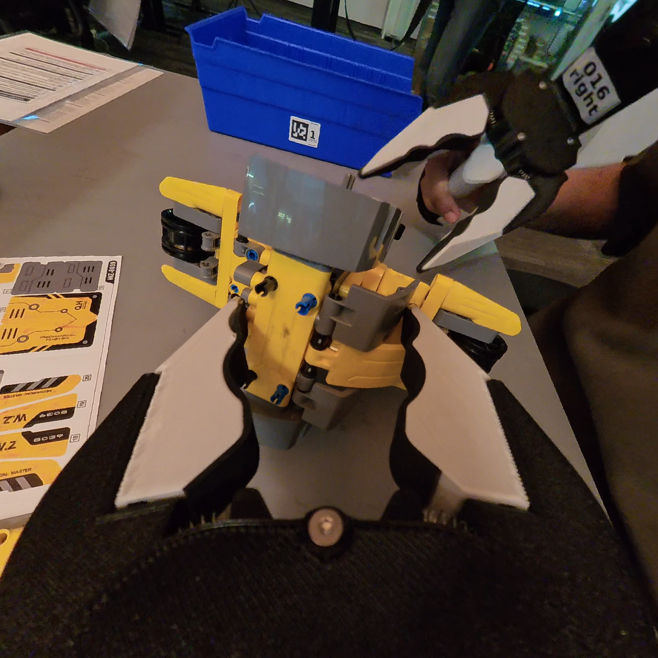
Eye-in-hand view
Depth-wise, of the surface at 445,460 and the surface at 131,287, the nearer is the surface at 445,460.
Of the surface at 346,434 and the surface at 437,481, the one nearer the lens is the surface at 437,481.
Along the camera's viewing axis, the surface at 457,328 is 15.2 cm out.
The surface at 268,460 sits 18.6 cm from the camera.
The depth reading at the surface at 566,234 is 38.1 cm.
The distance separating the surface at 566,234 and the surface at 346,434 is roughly 38.6 cm.
